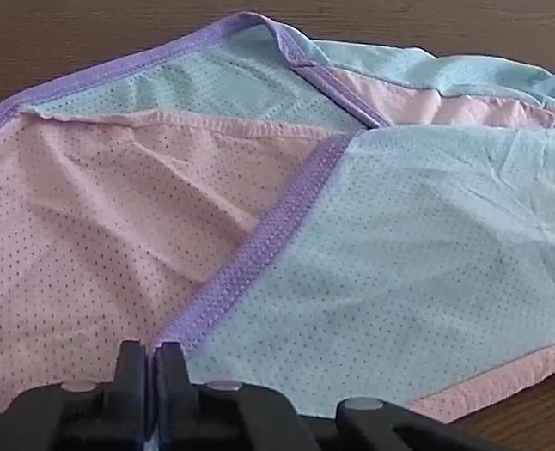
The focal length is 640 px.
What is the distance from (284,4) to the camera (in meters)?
0.365

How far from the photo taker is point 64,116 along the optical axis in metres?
0.232

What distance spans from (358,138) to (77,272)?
131mm

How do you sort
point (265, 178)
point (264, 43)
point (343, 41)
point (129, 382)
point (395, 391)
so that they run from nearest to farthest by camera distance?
point (129, 382) < point (395, 391) < point (265, 178) < point (264, 43) < point (343, 41)

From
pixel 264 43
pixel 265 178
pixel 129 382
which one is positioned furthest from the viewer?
pixel 264 43

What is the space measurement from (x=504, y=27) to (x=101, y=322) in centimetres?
38.6

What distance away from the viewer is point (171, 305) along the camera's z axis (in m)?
0.180

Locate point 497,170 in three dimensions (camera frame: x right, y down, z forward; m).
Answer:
(0.096, -0.023, 0.269)

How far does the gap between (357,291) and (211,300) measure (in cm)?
4.7

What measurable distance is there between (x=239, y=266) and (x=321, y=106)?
0.374ft

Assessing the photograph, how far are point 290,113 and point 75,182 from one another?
102 millimetres

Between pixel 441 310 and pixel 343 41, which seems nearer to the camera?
pixel 441 310

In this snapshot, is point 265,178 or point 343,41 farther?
point 343,41

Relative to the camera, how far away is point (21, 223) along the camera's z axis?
192mm

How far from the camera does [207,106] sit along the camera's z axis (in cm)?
26.1

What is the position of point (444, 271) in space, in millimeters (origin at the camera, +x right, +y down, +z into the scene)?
(57, 15, 211)

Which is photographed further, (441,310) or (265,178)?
(265,178)

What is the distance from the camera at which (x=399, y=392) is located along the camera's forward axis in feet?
0.581

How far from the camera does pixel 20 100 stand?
0.234 meters

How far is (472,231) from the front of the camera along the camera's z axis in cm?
22.7

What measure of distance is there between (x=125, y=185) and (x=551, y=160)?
0.659 feet

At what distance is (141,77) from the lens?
266 millimetres

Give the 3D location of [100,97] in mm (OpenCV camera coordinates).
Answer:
(-71, -52, 249)
